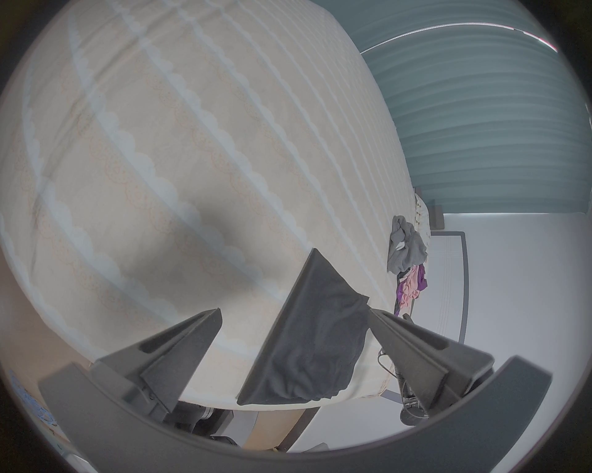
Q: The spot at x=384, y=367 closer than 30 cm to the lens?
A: No
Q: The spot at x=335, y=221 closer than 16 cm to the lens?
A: No
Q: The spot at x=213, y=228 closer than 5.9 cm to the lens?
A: No
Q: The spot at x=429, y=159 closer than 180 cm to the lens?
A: Yes
